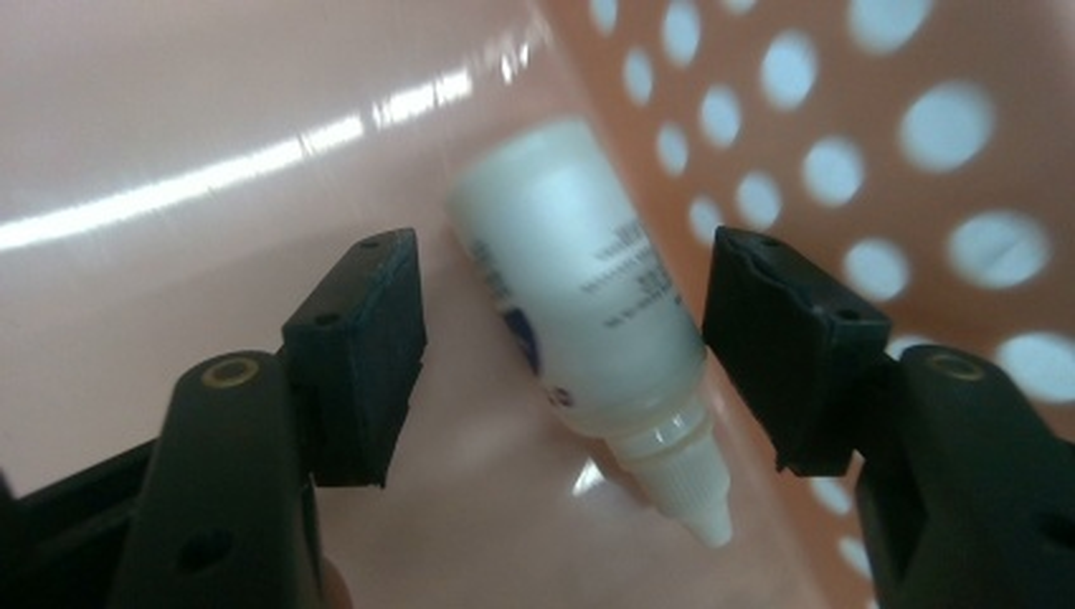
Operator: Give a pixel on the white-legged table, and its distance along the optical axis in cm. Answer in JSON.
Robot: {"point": null, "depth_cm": null}
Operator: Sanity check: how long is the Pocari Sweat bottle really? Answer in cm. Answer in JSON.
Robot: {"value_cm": null}
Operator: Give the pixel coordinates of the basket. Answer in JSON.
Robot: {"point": [888, 115]}
